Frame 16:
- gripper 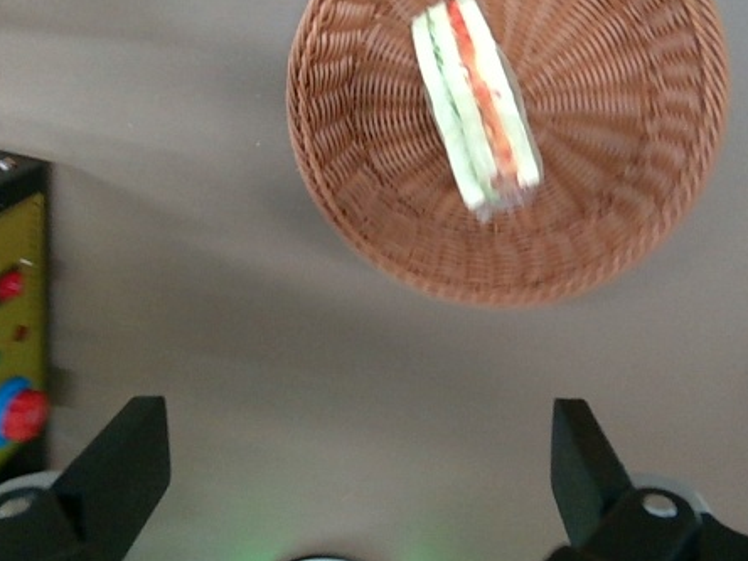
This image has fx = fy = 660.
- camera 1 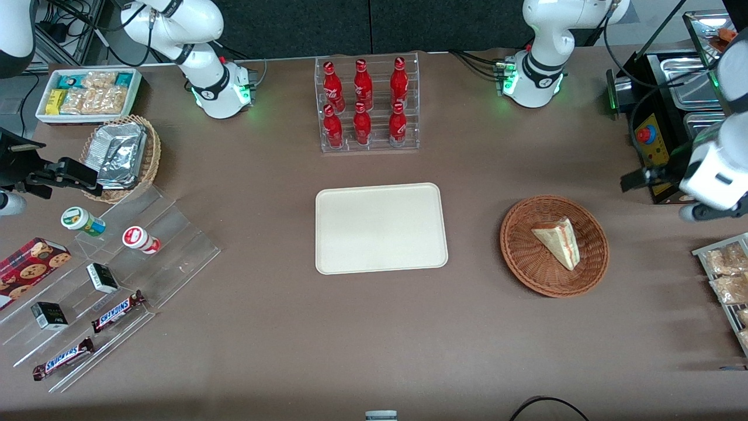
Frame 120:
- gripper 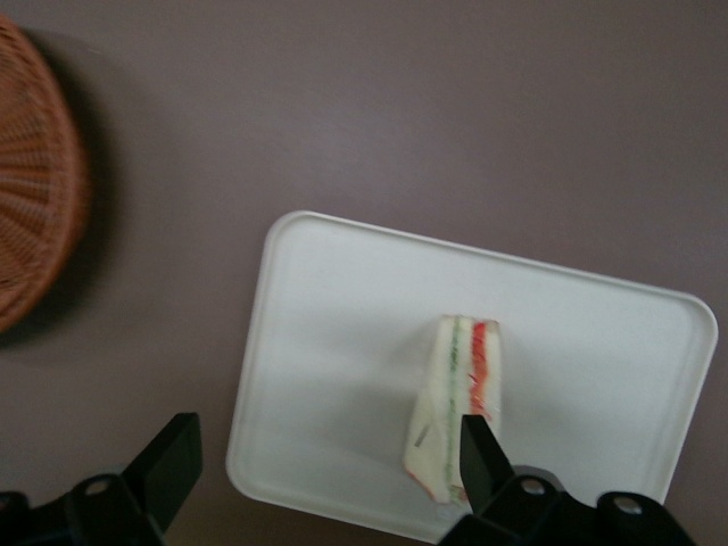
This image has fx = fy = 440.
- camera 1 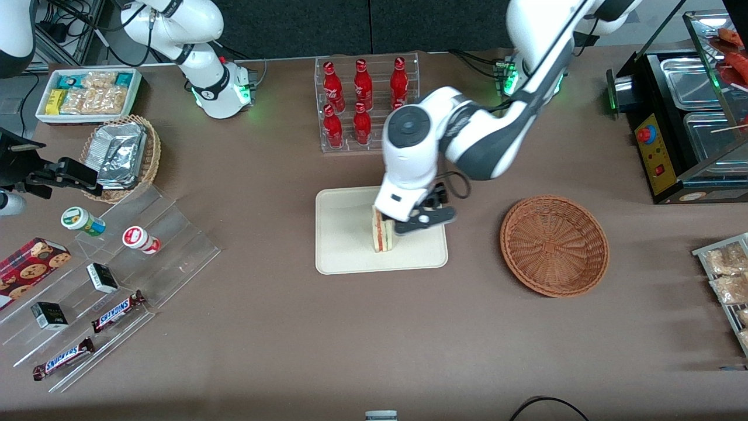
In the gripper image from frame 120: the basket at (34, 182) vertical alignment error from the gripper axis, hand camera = up by 4 inches
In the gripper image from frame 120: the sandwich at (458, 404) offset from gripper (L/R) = right by 3 inches
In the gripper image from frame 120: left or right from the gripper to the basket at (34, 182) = left
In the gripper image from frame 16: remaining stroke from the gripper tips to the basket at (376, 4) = 13 inches
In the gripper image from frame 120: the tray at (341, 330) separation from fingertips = 9 inches
